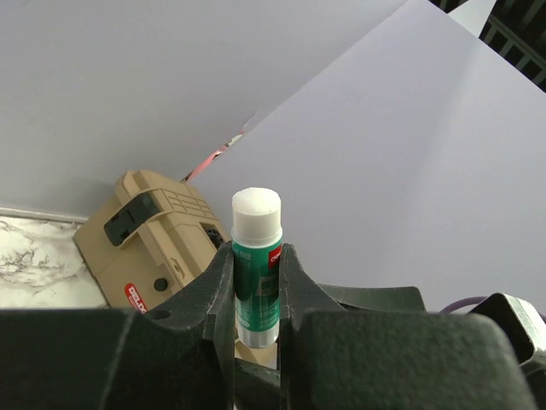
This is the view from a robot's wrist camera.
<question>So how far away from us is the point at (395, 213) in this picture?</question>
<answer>The camera is 75.3 centimeters from the point at (395, 213).</answer>
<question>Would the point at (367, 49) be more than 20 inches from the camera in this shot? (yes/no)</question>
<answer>yes</answer>
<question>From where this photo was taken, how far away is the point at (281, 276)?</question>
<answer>Estimated at 10.5 centimeters.</answer>
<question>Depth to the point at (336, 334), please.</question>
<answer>Depth: 3.2 centimeters.</answer>
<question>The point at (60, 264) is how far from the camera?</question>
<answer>61.5 centimeters from the camera.</answer>
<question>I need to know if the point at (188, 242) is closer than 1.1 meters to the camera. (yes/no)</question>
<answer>yes</answer>
